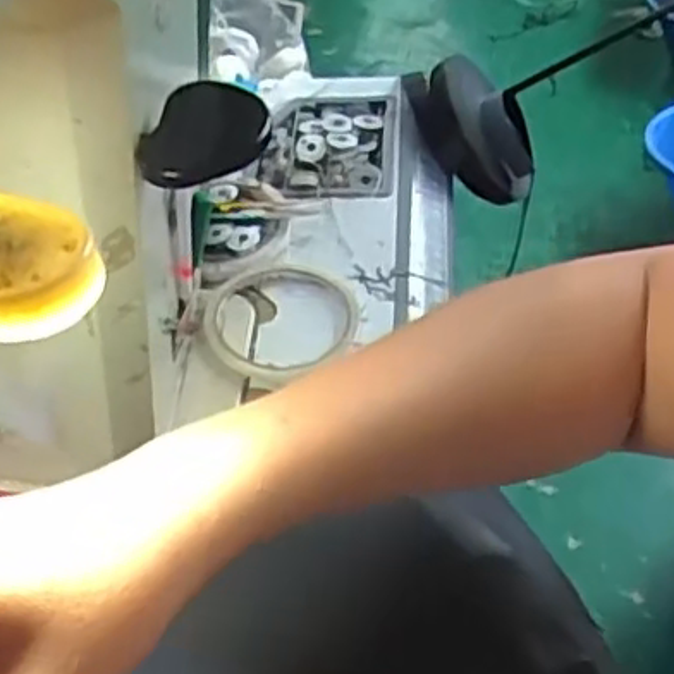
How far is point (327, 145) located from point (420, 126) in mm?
72

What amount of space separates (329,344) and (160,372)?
9.7 centimetres

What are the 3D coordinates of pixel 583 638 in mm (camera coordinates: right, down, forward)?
(101, 124, 421)

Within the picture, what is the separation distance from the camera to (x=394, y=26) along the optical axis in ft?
7.79

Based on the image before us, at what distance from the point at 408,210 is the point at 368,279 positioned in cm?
7.2

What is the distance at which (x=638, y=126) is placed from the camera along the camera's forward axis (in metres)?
1.88

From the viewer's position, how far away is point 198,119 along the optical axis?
0.38 metres

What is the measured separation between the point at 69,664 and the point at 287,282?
1.307ft

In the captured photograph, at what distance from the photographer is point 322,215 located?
64.9 cm

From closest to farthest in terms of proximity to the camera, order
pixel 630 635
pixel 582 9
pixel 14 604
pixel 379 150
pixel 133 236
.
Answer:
1. pixel 14 604
2. pixel 133 236
3. pixel 379 150
4. pixel 630 635
5. pixel 582 9

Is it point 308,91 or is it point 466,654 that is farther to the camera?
point 308,91

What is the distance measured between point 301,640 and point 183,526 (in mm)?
163

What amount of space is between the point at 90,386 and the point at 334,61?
79.49 inches

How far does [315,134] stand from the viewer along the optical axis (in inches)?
27.97

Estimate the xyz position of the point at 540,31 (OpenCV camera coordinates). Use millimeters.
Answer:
(463, -698, 2310)

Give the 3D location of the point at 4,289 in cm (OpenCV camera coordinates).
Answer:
(-6.5, -0.9, 19.2)

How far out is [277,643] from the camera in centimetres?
39.1

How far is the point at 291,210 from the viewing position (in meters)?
0.65

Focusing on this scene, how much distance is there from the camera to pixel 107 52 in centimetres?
32.5

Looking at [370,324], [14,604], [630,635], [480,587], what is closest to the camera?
[14,604]

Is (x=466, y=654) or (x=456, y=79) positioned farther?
(x=456, y=79)

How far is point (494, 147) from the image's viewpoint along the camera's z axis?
30.05 inches

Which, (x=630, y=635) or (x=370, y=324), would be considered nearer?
(x=370, y=324)
